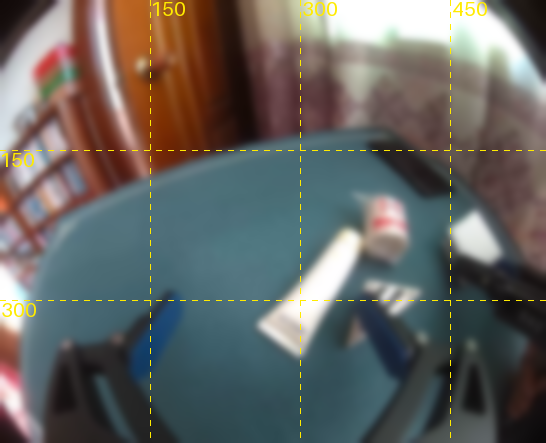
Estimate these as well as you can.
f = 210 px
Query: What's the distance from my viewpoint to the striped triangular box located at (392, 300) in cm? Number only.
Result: 11.0
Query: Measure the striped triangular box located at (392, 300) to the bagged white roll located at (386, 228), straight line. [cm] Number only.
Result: 5.2
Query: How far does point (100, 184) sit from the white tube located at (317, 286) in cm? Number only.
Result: 115.2
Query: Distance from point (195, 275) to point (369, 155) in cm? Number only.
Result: 30.8
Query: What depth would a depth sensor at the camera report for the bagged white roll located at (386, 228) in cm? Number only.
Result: 13.4
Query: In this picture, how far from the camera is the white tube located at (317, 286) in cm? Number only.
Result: 13.5
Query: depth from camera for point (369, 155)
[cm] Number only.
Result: 29.7
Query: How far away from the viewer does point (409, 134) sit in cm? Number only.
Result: 34.6
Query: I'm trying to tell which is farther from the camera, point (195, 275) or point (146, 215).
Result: point (146, 215)
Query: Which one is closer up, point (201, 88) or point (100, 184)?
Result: point (201, 88)
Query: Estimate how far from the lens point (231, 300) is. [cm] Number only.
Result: 15.8
